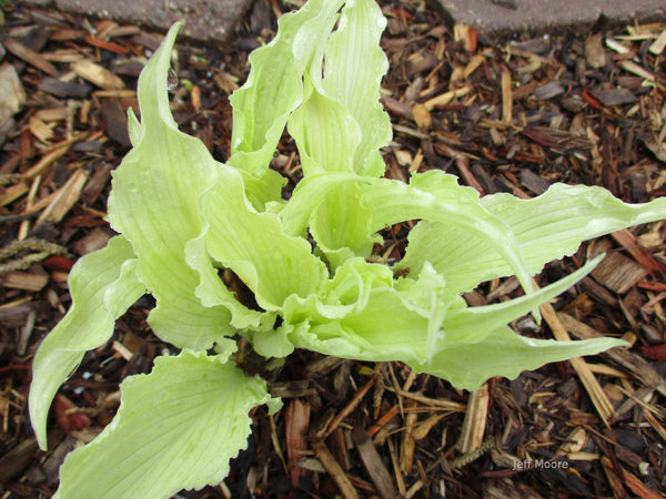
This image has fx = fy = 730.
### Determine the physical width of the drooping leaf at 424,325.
41 mm

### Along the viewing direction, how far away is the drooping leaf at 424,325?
296 mm

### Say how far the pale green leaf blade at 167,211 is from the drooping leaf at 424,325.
122 mm

